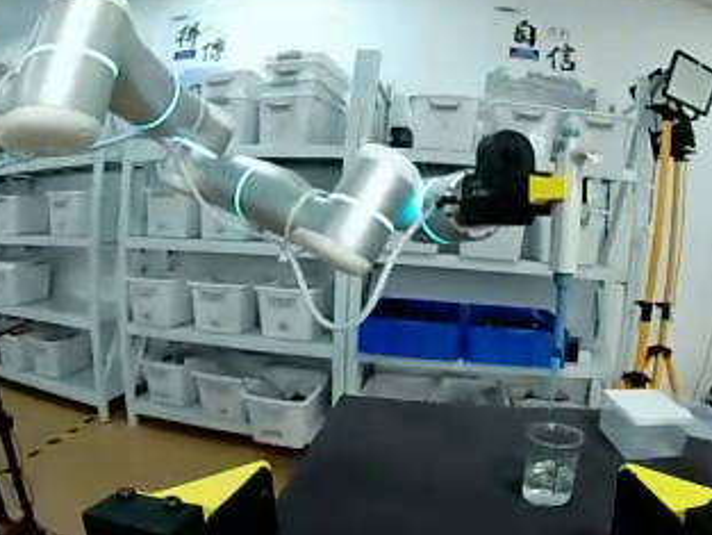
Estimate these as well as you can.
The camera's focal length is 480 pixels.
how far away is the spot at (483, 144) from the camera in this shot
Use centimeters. 53.1 centimeters.
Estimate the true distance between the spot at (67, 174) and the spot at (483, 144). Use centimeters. 317.8 centimeters.
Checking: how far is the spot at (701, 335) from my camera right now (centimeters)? 215.1 centimeters.
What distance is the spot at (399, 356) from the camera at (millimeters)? 1908 millimeters.
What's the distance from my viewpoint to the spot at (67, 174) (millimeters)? 2817 millimeters.
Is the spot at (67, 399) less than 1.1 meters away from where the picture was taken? No.
